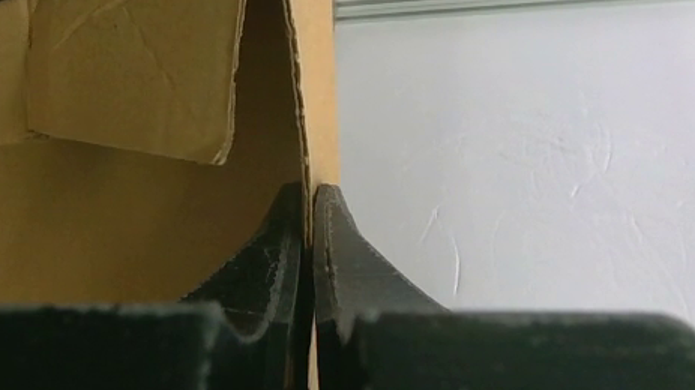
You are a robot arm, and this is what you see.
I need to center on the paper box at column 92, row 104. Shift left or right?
Left.
